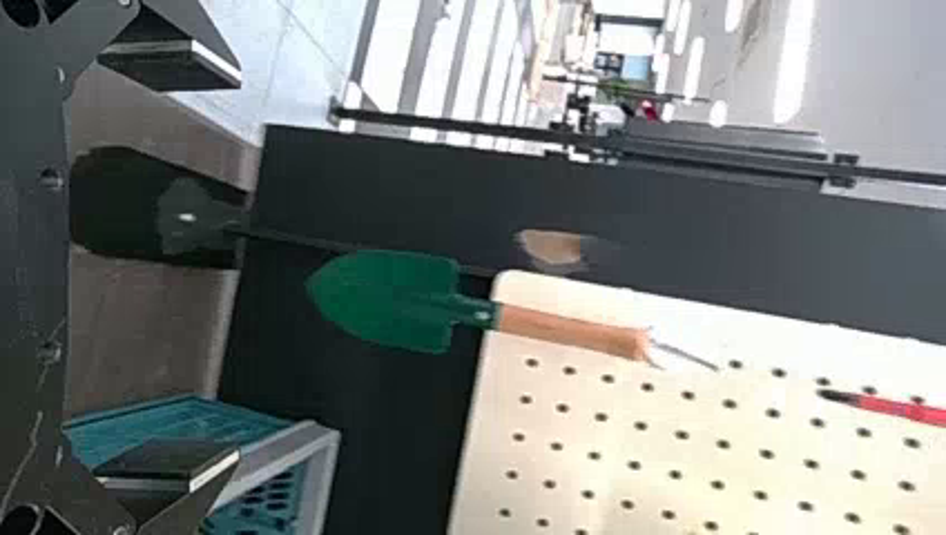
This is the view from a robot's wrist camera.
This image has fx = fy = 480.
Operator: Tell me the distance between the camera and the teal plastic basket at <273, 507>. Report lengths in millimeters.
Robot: 413mm
